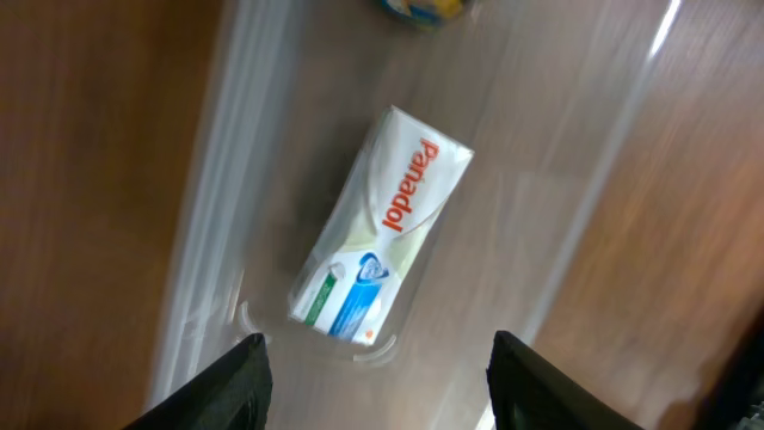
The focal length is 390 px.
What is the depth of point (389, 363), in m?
0.27
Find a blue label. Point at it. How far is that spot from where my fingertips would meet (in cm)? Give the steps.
Where the fingertips would meet: at (379, 353), depth: about 9.5 cm
Blue label: at (373, 275), depth: about 20.2 cm
Ahead = object depth - fingertip depth = 20.2 - 9.5 = 10.7 cm
Right of the fingertips: about -0.5 cm
Down from the fingertips: about -0.3 cm
Distance = sqrt(ahead^2 + right^2 + down^2) = sqrt(10.7^2 + (-0.5)^2 + (-0.3)^2) = 10.7 cm
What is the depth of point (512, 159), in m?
0.24
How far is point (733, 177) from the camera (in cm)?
26.8
